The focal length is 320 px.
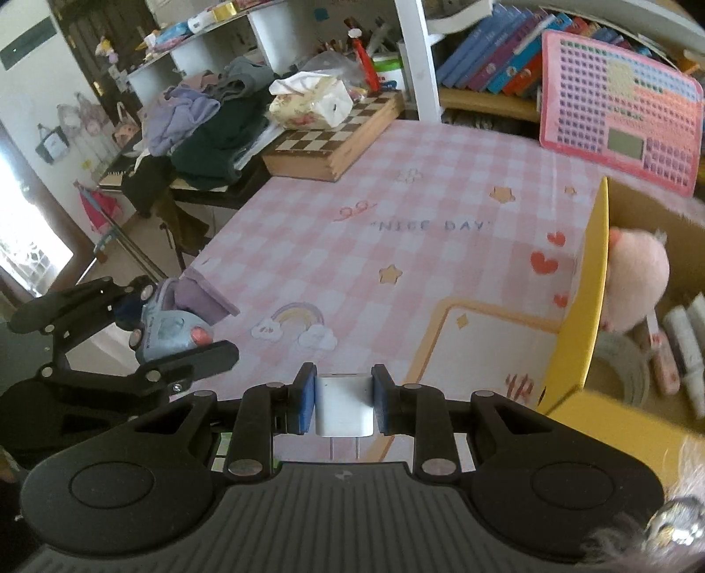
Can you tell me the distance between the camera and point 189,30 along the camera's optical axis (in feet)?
2.265

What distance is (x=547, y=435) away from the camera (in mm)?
60

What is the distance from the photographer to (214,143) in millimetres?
579

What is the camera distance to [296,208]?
1.607 ft

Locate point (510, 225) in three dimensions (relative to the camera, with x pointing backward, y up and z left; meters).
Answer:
(-0.366, 0.085, -0.212)

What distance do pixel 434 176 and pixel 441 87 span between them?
0.285 meters

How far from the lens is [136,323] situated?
0.177 meters

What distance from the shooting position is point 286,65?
72.9 cm

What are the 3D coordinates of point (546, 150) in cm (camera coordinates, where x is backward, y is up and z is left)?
(-43.8, 24.2, -34.9)

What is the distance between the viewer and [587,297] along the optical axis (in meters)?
0.191

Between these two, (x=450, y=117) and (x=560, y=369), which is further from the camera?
(x=450, y=117)

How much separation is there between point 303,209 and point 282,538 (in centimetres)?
47.7

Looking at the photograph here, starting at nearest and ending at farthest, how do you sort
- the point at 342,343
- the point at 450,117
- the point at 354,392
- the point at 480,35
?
the point at 354,392
the point at 342,343
the point at 480,35
the point at 450,117

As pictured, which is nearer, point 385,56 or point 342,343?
point 342,343

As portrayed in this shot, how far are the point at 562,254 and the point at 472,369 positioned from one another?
186 mm

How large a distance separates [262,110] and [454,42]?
41.9 centimetres

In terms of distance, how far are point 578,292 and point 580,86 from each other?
1.303 feet

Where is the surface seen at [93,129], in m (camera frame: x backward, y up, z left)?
(-1.675, 1.200, 1.812)

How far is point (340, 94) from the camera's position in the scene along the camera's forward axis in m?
0.506

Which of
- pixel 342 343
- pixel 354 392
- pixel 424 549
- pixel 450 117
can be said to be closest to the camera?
pixel 424 549

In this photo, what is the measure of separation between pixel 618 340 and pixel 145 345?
34.6 centimetres

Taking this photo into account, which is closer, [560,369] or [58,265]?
[560,369]

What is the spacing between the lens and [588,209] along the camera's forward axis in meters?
0.347
